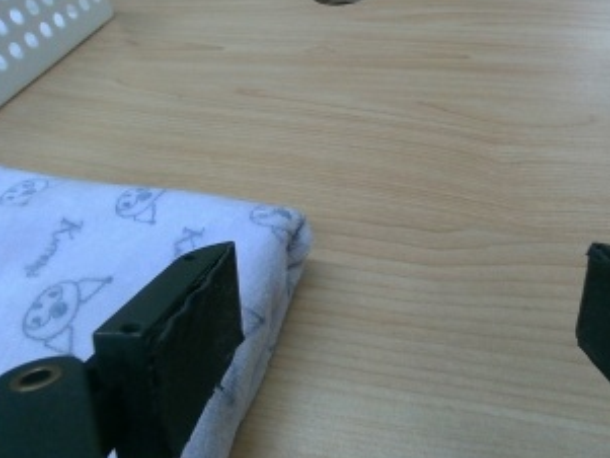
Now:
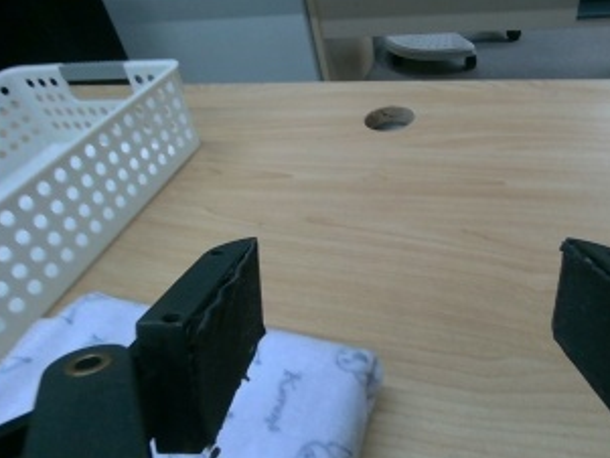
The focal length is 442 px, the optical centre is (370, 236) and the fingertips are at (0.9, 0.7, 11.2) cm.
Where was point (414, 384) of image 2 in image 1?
[352, 257]
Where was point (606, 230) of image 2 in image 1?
[581, 103]
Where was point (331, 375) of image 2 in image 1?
[241, 230]
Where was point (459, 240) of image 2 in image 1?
[413, 112]
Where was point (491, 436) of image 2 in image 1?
[440, 311]
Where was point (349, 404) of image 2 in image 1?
[262, 261]
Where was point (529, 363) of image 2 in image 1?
[489, 235]
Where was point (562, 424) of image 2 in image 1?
[524, 297]
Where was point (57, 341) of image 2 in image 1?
out of view
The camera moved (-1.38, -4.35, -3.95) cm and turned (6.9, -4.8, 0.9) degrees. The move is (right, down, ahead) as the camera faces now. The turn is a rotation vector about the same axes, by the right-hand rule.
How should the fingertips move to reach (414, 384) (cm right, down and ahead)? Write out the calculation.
Same point in image 1: (352, 257)
Lens distortion: small
Without the rotation = (352, 257) rotated by (-6.9, 4.8, -0.9) degrees = (390, 311)
Shift in y = 311 - 384 = -73 px
Pixels from centre = 311 - 236 = 75 px
Depth = (focal length × move down - pixels from centre × move ahead) / shift = (442 × (-4.35) - 75 × (-3.95)) / (-73) = (-1922.7 - (-296.25)) / (-73) = -1626.45 / (-73) = 22.3 cm
Right of the camera = (x - centre x) × depth / focal length = (414 - 370) × 22.3 / 442 = 2.2 cm
Down from the camera = (y - centre y) × depth / focal length = (384 - 236) × 22.3 / 442 = 7.5 cm
Offset = (right, down, depth) - fingertips = (2.2, 7.5, 22.3) - (0.9, 0.7, 11.2) = (1.3, 6.8, 11.1) cm
Would closing now pinch that exact spot? no
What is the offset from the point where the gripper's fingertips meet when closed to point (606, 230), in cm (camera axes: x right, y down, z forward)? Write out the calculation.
Same point in image 1: (581, 103)
Lens distortion: small
Without the rotation = (581, 103) rotated by (-6.9, 4.8, -0.9) degrees = (620, 151)
Shift in y = 151 - 230 = -79 px
Pixels from centre = 151 - 236 = -85 px
Depth = (focal length × move down - pixels from centre × move ahead) / shift = (442 × (-4.35) - (-85) × (-3.95)) / (-79) = (-1922.7 - 335.75) / (-79) = -2258.45 / (-79) = 28.6 cm
Right of the camera = (x - centre x) × depth / focal length = (606 - 370) × 28.6 / 442 = 15.3 cm
Down from the camera = (y - centre y) × depth / focal length = (230 - 236) × 28.6 / 442 = -0.4 cm
Offset = (right, down, depth) - fingertips = (15.3, -0.4, 28.6) - (0.9, 0.7, 11.2) = (14.4, -1.1, 17.4) cm
Would closing now pinch that exact spot? no
